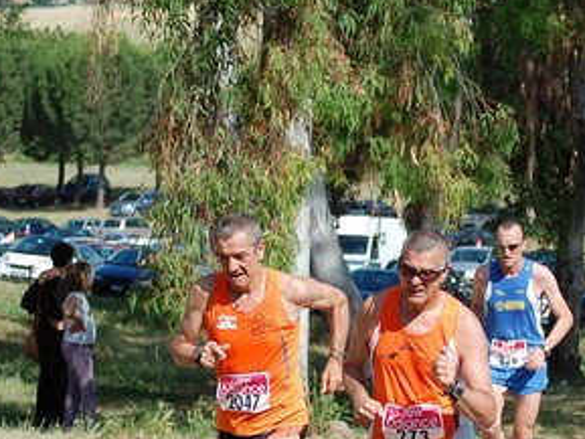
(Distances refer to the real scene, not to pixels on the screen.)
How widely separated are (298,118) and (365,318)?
853 centimetres

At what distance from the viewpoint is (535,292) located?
13.4 m

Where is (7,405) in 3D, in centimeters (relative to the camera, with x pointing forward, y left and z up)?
(2360, 361, -236)

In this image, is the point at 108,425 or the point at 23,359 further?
the point at 23,359

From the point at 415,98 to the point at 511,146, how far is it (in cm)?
365

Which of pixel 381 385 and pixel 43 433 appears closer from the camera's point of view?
pixel 381 385

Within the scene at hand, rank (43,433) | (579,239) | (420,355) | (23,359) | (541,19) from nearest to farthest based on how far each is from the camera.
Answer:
1. (420,355)
2. (43,433)
3. (541,19)
4. (579,239)
5. (23,359)

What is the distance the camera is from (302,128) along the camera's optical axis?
55.6 feet

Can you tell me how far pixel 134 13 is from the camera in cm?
1647

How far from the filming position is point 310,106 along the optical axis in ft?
54.2

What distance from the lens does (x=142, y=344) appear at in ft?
117

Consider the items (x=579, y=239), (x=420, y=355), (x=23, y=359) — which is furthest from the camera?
(x=23, y=359)

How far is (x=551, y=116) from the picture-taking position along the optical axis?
25797mm

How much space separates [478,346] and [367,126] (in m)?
10.7

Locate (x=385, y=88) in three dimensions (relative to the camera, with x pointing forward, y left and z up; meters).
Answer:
(17.98, -0.90, 1.28)

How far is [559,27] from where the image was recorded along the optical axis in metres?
21.9

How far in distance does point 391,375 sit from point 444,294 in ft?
1.41

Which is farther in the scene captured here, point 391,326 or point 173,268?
point 173,268

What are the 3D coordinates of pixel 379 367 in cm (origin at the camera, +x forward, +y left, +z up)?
(803, -38, -64)

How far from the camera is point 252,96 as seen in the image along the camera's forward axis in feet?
54.5

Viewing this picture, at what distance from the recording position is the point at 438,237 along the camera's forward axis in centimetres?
809

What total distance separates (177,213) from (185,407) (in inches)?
218

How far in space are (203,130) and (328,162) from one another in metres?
2.43
